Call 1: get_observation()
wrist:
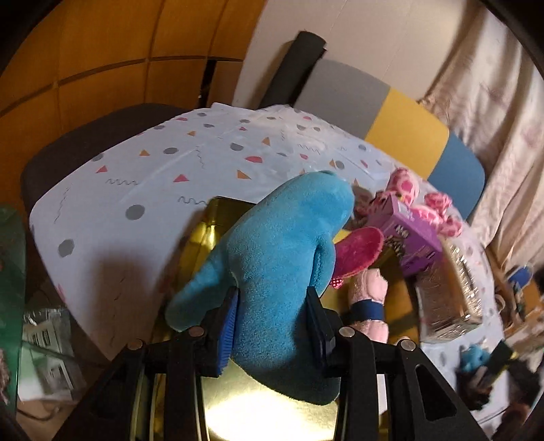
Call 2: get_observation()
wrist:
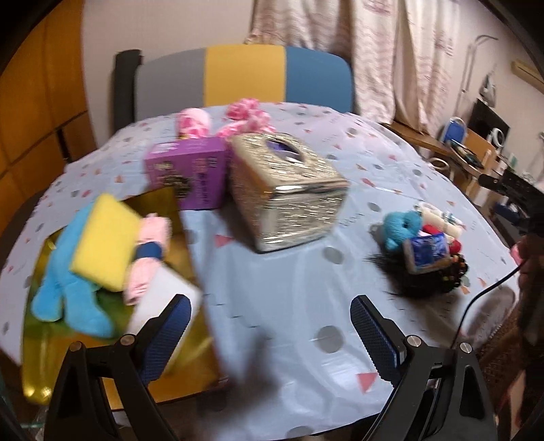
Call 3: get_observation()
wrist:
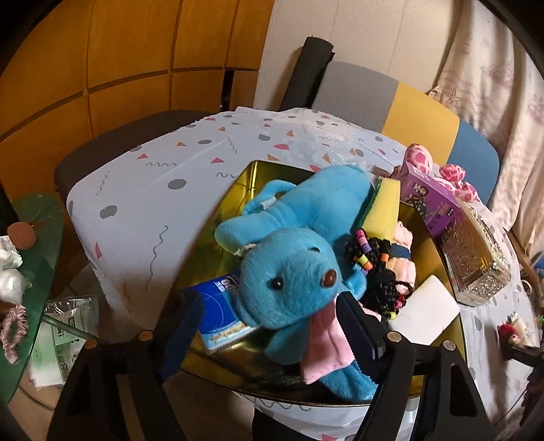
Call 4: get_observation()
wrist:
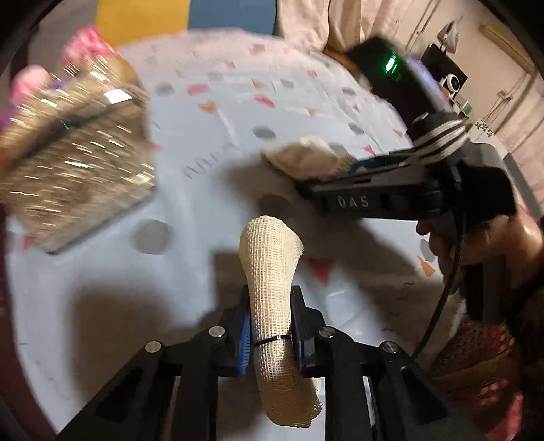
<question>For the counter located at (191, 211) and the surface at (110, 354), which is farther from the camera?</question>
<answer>The counter located at (191, 211) is further.</answer>
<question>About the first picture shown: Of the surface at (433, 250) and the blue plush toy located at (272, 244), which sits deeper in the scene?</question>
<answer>The more distant is the surface at (433, 250).</answer>
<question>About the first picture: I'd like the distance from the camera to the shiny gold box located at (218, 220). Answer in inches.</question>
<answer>Looks like 10.6 inches.</answer>
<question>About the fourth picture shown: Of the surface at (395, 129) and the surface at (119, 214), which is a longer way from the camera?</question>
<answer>Farther: the surface at (395, 129)</answer>
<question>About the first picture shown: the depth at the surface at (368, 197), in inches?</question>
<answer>About 18.4 inches.</answer>
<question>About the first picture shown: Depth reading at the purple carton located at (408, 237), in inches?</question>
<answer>Estimated at 10.7 inches.</answer>
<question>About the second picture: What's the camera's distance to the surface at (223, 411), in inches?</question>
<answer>5.5 inches, roughly.</answer>
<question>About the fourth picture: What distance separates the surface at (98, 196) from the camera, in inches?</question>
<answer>Depth: 4.2 inches.</answer>
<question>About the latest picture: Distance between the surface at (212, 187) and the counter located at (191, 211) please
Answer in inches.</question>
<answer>Looks like 1.2 inches.</answer>
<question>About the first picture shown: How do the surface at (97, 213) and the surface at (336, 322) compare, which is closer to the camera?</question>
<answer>It's the surface at (336, 322).</answer>
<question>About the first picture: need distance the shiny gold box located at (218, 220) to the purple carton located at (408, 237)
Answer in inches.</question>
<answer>About 11.1 inches.</answer>
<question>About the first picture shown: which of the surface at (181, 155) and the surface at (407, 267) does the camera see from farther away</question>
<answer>The surface at (181, 155) is further.</answer>
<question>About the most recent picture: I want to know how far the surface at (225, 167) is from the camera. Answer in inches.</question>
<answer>7.3 inches, roughly.</answer>
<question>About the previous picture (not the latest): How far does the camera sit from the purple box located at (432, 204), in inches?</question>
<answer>I'd estimate 10.4 inches.</answer>
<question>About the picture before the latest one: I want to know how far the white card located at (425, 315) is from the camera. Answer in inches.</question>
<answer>Its depth is about 6.2 inches.</answer>
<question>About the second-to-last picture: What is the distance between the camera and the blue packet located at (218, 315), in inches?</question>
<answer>Depth: 5.7 inches.</answer>
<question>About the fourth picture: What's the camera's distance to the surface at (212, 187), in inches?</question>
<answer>6.7 inches or so.</answer>
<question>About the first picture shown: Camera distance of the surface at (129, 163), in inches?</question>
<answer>The depth is 12.5 inches.</answer>
